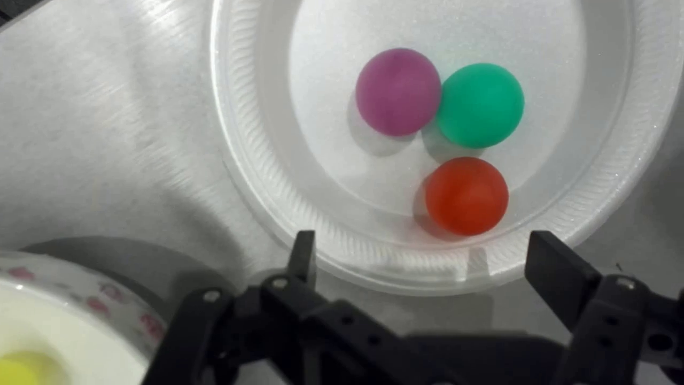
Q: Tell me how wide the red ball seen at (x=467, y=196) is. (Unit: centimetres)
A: 4.0
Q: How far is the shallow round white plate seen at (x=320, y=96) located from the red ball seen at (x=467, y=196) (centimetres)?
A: 8.8
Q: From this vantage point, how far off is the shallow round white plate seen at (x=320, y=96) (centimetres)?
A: 19.9
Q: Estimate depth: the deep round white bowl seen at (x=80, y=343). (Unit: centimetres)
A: 20.6
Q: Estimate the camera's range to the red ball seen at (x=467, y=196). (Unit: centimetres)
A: 18.4
